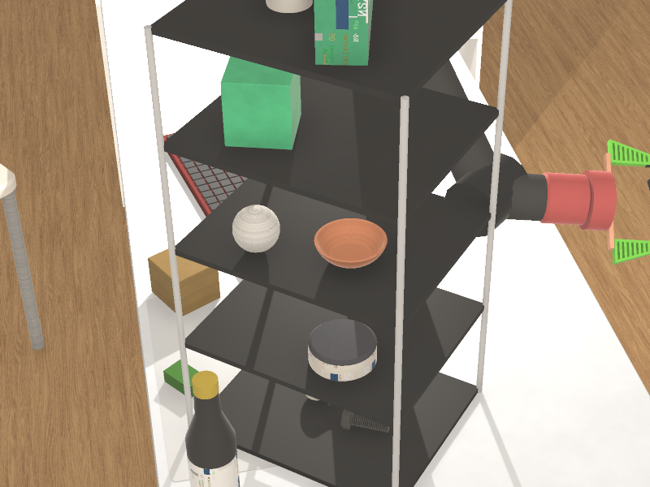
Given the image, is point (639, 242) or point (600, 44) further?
point (600, 44)

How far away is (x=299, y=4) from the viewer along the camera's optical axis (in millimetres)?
1410

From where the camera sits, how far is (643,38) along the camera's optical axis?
13.395 ft

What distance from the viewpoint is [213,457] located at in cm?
153.8

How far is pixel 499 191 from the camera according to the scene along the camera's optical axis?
5.381ft

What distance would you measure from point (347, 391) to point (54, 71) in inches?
103.56

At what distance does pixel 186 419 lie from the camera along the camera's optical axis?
5.827 ft

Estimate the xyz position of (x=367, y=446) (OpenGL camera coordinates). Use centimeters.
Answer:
(5.6, -26.6, -171.9)

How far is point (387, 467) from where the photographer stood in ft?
5.546

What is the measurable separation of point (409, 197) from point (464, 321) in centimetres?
34.1

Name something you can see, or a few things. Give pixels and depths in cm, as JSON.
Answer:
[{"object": "bottle", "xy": [210, 437], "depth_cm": 152.9}]

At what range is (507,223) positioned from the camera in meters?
2.118

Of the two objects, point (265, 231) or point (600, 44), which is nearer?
point (265, 231)

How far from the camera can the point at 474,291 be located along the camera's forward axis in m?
1.982

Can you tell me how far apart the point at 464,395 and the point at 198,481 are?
41.5 cm

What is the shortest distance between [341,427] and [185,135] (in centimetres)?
48.0

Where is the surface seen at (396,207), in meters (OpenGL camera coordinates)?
(0.075, 0.038, -1.382)

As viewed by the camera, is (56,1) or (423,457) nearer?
(423,457)
